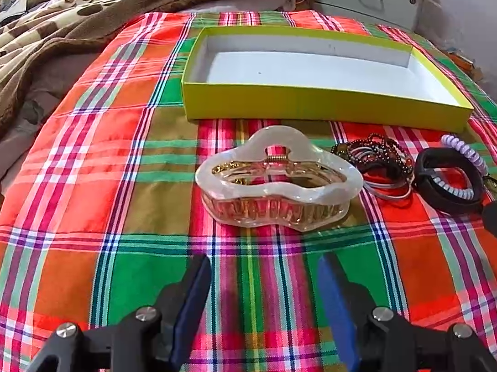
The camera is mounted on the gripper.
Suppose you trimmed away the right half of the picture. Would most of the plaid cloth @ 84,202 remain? yes
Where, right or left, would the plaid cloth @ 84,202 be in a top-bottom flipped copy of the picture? left
